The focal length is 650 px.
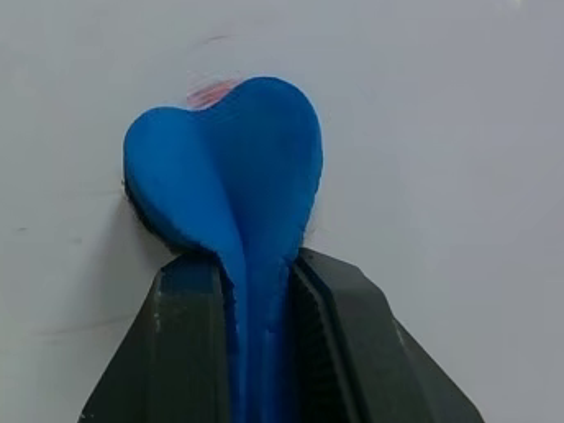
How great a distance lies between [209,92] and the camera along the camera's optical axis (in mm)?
119

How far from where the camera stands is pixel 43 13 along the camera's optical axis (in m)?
0.119

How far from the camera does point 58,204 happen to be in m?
0.116

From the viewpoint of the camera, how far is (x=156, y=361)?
0.067 m

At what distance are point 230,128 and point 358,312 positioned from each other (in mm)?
42

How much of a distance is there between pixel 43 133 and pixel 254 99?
1.64 inches

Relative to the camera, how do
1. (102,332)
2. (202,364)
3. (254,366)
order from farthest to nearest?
(102,332) → (254,366) → (202,364)

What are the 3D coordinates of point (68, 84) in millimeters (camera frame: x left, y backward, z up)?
(40, -118, 24)

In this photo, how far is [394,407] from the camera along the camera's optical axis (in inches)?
2.66

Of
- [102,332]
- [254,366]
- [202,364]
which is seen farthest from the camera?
[102,332]

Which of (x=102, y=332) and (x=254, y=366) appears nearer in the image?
(x=254, y=366)

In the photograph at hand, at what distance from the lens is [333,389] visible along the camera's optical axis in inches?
2.80

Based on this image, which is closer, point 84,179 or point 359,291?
point 359,291

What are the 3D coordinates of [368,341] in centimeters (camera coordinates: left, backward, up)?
(-0.9, -7.4, -1.4)

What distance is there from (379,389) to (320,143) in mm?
45

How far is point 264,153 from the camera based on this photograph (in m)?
0.103

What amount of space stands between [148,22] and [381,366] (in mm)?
79

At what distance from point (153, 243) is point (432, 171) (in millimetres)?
52

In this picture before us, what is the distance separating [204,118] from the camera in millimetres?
109

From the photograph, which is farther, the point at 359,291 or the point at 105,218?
the point at 105,218

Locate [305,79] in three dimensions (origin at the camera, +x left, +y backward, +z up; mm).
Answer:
(-4, -121, 24)

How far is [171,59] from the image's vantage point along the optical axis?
0.119 meters

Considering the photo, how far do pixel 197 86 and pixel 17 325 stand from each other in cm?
5.6
